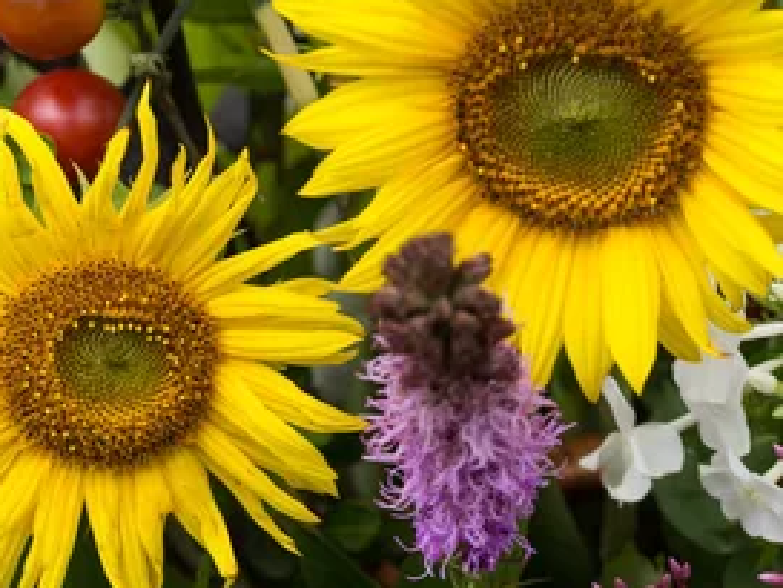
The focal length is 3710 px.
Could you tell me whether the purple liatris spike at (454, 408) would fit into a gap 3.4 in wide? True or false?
True.
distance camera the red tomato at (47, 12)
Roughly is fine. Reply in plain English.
I'd say 35 in.
